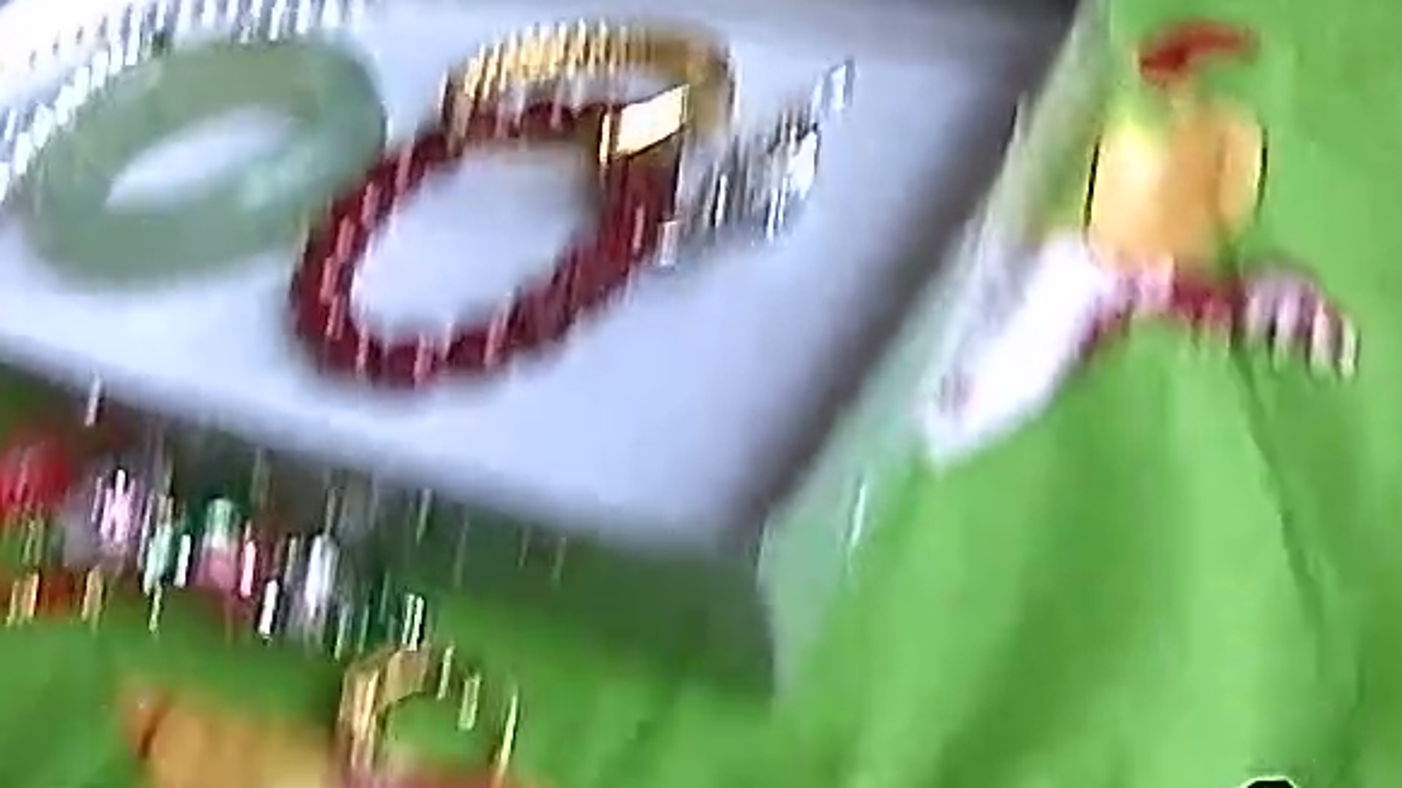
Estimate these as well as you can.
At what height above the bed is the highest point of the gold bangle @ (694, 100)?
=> 1.5 centimeters
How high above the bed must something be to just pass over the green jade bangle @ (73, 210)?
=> 2.1 centimeters
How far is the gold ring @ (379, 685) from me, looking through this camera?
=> 20.7 centimeters
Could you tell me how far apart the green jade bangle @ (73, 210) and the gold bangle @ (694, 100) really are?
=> 12.9 centimeters
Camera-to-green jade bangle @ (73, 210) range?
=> 28.5 centimeters
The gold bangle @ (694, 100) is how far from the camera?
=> 28.7 centimeters
